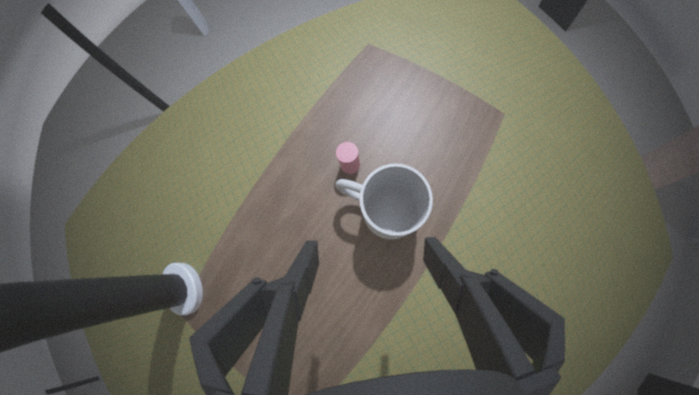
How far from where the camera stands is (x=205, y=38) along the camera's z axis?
1.461 m

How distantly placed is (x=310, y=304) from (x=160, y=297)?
222mm

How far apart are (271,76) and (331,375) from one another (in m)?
0.517

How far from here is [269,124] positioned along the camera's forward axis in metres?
0.396

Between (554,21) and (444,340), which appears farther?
(554,21)

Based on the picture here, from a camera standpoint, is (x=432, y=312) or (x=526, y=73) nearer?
(x=432, y=312)

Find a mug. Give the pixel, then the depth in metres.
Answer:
[391, 199], 0.344 metres

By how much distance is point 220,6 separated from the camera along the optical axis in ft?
5.115

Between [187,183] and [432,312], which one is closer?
[432,312]

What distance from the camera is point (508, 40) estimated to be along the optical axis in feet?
1.295

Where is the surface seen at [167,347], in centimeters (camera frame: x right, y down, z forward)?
(-34.8, 28.7, 32.8)

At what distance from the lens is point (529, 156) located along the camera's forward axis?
0.340 m

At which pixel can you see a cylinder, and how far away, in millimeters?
(348, 157), 316 millimeters

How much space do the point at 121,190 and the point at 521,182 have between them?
80.6 centimetres

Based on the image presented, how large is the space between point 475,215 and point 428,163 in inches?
4.07

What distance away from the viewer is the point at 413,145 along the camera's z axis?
362 mm

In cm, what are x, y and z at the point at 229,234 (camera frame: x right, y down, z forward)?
(-19.0, 5.9, 36.1)

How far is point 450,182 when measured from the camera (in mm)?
345

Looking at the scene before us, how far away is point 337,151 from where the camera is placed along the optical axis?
320 millimetres
